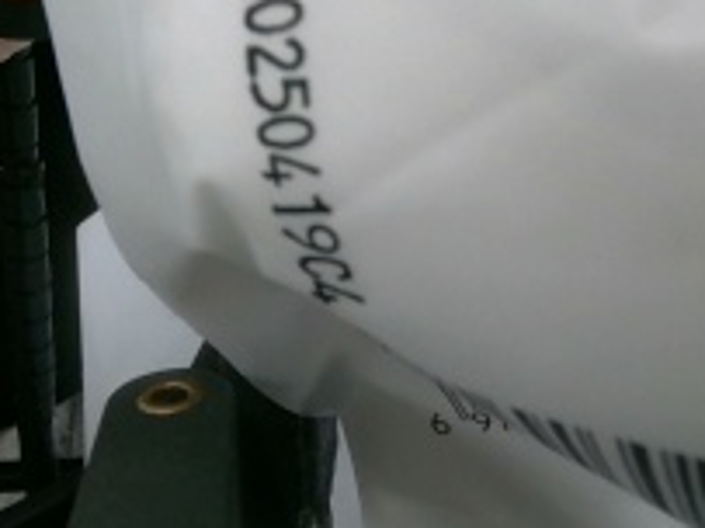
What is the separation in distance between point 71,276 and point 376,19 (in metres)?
0.368

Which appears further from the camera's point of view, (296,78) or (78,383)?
(78,383)

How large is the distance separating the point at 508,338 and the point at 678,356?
12 mm

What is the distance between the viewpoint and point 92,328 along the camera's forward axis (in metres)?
0.346

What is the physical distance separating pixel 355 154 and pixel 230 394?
4.4cm

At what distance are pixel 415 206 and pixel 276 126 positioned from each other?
0.041ft

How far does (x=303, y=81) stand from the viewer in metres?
0.057

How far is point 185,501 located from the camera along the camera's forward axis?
0.243 feet

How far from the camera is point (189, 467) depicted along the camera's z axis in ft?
0.258

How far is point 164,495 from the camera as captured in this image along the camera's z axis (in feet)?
0.246

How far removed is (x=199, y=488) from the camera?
2.98 inches

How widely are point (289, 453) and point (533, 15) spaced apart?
63 millimetres

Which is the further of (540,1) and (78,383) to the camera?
(78,383)

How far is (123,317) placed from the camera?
337 millimetres

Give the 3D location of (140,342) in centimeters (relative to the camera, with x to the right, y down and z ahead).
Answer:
(-8.6, 3.2, 31.8)

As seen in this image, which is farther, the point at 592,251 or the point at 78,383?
the point at 78,383

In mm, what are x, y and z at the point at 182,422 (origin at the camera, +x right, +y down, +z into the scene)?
(-19, 17, 86)

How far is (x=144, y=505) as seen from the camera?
74 mm

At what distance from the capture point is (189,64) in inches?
2.39

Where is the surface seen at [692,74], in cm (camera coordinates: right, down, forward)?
(2.1, -1.1, 4.4)
